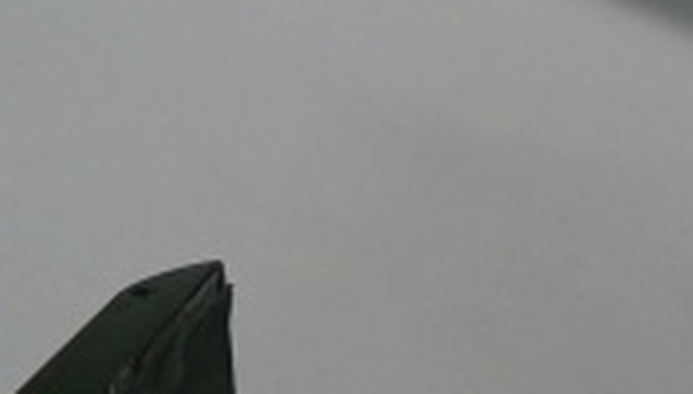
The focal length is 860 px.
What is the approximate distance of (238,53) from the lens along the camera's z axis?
22.5cm

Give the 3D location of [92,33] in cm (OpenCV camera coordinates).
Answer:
(-6.4, -4.1, 23.3)

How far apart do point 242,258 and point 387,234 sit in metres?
0.031

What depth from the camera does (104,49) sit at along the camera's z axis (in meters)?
0.229

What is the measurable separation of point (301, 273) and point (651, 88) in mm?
98

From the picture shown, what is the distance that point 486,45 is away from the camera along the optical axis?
220 millimetres

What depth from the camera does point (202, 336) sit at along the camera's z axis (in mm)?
90

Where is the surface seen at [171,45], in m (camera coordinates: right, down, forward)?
(-0.043, -0.038, 0.229)

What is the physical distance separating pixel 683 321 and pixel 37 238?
13.6cm

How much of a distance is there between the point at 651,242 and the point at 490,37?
0.073 m

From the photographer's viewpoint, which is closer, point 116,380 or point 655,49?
point 116,380

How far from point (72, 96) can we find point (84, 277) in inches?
2.15

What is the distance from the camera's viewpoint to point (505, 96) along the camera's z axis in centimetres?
20.8

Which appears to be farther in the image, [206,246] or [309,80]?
[309,80]

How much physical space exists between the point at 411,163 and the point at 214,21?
7.2 cm

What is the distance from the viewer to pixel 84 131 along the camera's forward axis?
8.30 inches

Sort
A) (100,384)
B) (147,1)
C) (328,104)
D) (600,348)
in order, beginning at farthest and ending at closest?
(147,1) → (328,104) → (600,348) → (100,384)

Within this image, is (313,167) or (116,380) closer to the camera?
(116,380)

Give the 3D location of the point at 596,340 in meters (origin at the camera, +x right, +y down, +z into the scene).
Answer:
(0.050, 0.028, 0.164)

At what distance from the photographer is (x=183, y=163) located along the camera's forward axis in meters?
0.202

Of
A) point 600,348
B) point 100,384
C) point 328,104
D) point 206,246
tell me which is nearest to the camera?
point 100,384

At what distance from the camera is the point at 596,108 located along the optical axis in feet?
0.667

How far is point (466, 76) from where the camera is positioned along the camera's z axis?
21.4cm
